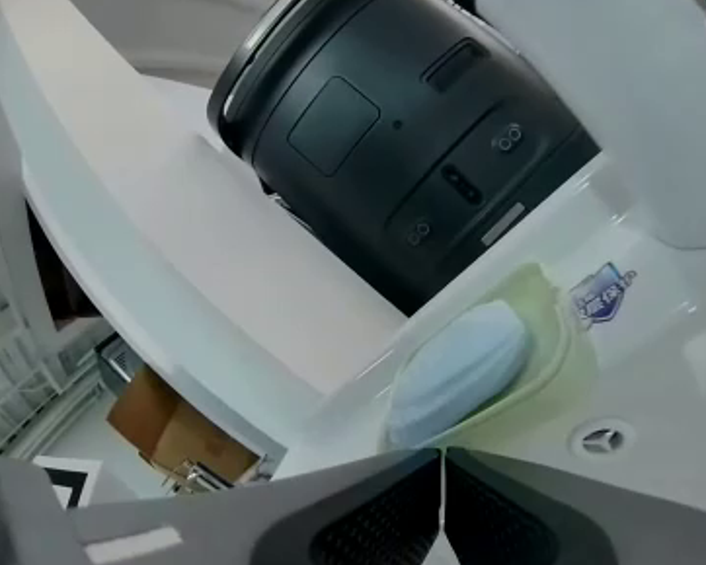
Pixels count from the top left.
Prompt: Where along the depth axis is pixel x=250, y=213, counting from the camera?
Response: 50.7 cm

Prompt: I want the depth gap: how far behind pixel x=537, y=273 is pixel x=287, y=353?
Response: 23.9 cm

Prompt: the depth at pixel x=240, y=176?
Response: 55.9 cm

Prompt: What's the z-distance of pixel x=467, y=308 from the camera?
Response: 17.6 cm

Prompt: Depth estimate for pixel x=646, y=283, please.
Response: 7.2 cm

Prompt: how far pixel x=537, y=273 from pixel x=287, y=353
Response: 31.2 cm

